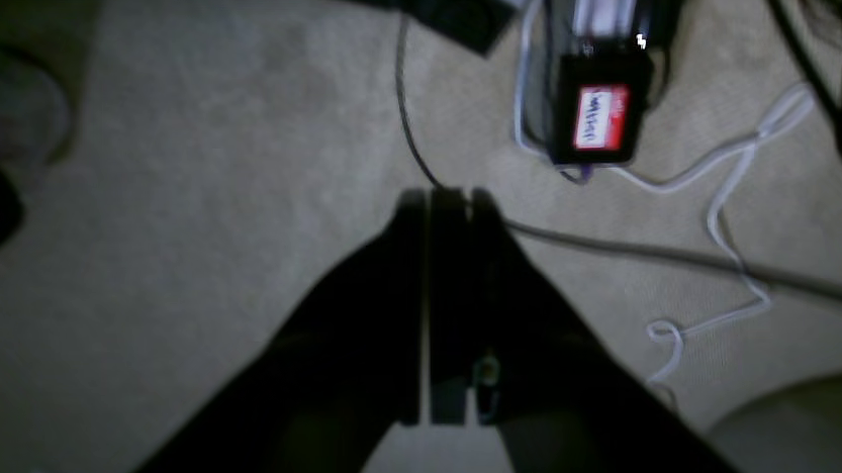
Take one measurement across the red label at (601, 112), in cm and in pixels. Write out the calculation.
Physical size ≈ 7.7 cm
Endpoints: (596, 151), (605, 85)
Size in pixels = sqrt((605 - 596)^2 + (151 - 85)^2) = 67 px
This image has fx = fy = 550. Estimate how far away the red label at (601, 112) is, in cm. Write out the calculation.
Distance from the camera = focal length * physical size / size in pixels = 550 * 7.7 / 67 = 63.2 cm
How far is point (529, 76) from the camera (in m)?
0.68
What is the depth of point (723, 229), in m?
0.84
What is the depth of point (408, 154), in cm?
74.4
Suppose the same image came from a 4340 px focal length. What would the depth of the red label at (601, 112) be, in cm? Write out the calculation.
Distance from the camera = focal length * physical size / size in pixels = 4340 * 7.7 / 67 = 498.8 cm
